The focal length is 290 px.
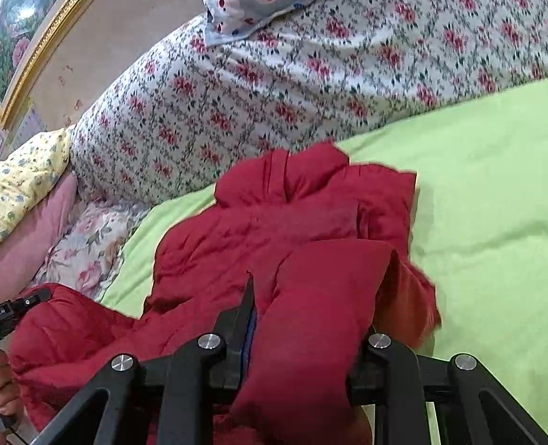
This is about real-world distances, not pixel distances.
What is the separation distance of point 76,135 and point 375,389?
1.01m

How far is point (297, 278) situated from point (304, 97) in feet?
1.71

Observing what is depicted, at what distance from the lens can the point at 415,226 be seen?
366 mm

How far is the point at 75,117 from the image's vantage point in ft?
3.15

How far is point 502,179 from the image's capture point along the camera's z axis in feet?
1.05

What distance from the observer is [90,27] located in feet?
2.31

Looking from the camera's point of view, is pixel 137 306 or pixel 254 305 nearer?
pixel 254 305

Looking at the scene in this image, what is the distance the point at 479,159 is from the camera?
1.214ft

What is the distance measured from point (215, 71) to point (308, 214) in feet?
1.24

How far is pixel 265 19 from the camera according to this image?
0.49 meters

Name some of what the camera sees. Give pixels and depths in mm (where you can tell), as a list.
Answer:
- green sheet (545, 217)
- jacket (285, 227): 393 mm

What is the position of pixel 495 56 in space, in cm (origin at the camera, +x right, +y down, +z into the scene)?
(45.3, -34.0, 39.6)

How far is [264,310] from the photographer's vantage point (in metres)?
0.10

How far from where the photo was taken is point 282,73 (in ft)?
1.70

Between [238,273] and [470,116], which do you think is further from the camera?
[470,116]

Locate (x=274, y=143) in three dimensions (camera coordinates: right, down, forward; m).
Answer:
(0.001, -0.175, 0.630)
